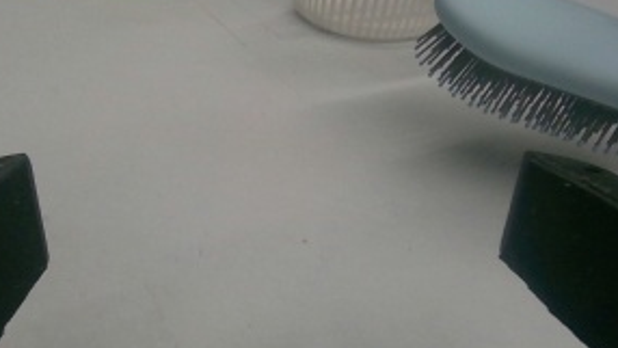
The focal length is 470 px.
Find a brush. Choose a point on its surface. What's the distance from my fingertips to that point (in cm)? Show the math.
Where the fingertips would meet: at (274, 179), depth ~ 10.8 cm
Brush: at (560, 68), depth ~ 18.8 cm
Ahead = object depth - fingertip depth = 18.8 - 10.8 = 8.0 cm
Right of the fingertips ~ 12.0 cm
Down from the fingertips ~ -4.9 cm
Distance = sqrt(ahead**2 + right**2 + down**2) = sqrt(8.0**2 + 12.0**2 + (-4.9)**2) = 15.2 cm
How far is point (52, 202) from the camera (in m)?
0.194
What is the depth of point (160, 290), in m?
0.166
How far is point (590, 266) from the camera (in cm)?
7.2
